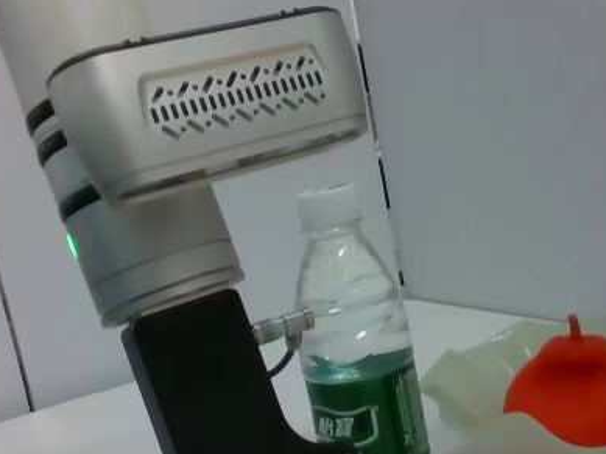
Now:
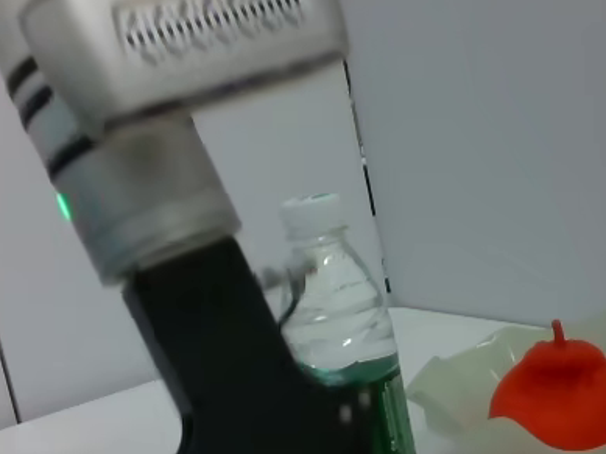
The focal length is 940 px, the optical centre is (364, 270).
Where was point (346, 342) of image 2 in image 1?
[360, 334]
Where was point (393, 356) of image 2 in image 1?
[407, 349]
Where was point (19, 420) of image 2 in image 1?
[31, 408]
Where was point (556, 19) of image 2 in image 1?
[576, 10]
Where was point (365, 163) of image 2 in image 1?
[380, 155]
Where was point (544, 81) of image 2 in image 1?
[562, 74]
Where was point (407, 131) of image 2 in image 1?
[423, 123]
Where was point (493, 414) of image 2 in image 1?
[508, 408]
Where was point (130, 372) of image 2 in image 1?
hidden
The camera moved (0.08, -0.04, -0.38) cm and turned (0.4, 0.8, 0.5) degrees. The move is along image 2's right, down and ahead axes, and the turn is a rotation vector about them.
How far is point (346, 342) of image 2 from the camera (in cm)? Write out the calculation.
In image 1: (360, 334)
Lens distortion: small
With the camera's turn undone = (360, 334) rotated by (-0.4, -0.8, -0.5) degrees = (347, 341)
Disparity in x = 347 - 346 = 1 px, too small to triangulate
Depth ≈ 48.1 cm
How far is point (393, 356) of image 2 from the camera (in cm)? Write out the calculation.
In image 1: (407, 349)
Lens distortion: small
With the camera's turn undone = (407, 349) rotated by (-0.4, -0.8, -0.5) degrees = (395, 355)
Disparity in x = 395 - 393 = 2 px, too small to triangulate
Depth ≈ 49.8 cm
